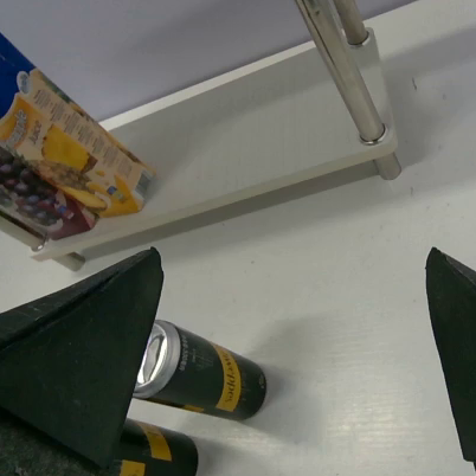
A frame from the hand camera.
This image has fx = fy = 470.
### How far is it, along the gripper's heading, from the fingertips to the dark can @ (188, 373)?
40 millimetres from the fingertips.

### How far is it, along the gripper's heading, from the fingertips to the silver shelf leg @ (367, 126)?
264 millimetres from the fingertips.

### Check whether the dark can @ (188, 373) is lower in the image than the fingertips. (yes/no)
Yes.

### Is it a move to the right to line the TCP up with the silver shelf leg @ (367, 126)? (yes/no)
Yes.

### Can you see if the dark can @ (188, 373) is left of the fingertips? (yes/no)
Yes.

